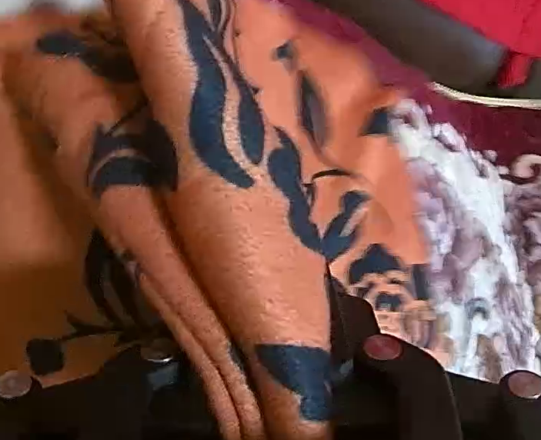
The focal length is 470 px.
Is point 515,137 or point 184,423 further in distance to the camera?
point 515,137

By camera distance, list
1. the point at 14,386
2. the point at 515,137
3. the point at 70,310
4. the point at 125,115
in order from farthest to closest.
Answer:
the point at 515,137 > the point at 70,310 > the point at 125,115 > the point at 14,386

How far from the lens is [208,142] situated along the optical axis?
0.089m

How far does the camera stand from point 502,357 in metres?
0.402

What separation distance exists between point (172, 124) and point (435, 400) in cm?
6.9

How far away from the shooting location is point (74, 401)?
0.075m

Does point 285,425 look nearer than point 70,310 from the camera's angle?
Yes

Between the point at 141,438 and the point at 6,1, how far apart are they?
17.7cm

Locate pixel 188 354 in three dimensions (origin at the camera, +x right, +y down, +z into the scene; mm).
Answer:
(-15, 25, 84)

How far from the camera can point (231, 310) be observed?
0.084 metres

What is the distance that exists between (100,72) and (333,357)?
8.1 centimetres

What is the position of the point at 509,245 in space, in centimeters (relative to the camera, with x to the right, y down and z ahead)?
(30.0, 4.2, 54.7)

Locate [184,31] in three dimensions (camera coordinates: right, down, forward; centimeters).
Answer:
(-1.8, -3.9, 9.3)

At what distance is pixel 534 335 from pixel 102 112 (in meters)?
0.569

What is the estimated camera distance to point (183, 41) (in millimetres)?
92

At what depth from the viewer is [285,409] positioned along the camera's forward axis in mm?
78

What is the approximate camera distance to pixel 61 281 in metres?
0.120

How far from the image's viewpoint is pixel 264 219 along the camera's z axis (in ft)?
0.295

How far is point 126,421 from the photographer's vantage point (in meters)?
0.068

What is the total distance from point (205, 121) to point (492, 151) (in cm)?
57.9

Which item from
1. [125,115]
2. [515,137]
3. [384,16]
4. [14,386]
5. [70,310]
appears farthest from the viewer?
[515,137]

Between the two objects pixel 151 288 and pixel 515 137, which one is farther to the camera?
pixel 515 137

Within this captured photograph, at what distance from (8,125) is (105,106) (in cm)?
4.6
